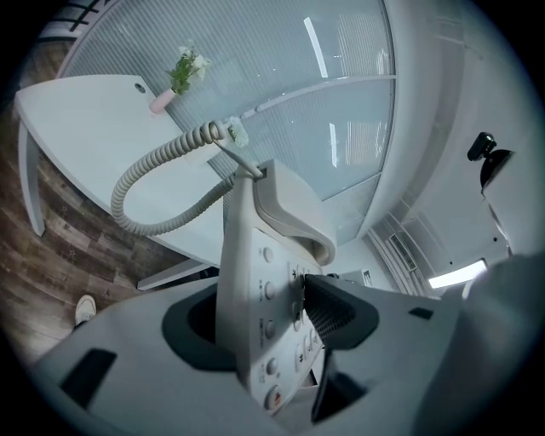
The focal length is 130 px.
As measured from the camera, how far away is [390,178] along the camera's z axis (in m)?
1.502

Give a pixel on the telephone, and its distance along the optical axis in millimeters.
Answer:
(260, 282), 58 millimeters

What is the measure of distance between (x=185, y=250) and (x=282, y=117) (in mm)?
855

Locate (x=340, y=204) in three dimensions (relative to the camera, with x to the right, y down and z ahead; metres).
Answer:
(0.911, -0.159, 1.619)

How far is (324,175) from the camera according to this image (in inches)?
45.38

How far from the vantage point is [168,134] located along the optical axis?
0.408 m

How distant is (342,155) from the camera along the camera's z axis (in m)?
1.020

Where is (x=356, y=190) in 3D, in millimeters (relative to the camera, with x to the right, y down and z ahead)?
(1085, -342, 1484)

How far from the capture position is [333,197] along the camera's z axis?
1.454 m

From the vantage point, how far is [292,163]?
95.9 cm

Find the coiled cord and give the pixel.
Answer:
(124,185)

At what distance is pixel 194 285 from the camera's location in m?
0.062

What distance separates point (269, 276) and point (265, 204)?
0.127 feet

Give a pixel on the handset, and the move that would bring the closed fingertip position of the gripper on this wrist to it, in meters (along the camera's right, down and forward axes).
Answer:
[289,212], offset (0.002, -0.056, -0.038)

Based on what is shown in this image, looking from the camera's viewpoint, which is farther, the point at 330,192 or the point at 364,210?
the point at 364,210

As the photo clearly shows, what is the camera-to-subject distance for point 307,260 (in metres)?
0.106

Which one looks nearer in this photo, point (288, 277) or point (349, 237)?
point (288, 277)

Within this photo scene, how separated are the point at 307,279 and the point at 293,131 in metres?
0.927

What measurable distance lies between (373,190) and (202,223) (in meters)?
2.168

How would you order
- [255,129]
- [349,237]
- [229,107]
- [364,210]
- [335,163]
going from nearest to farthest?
[229,107], [255,129], [335,163], [364,210], [349,237]
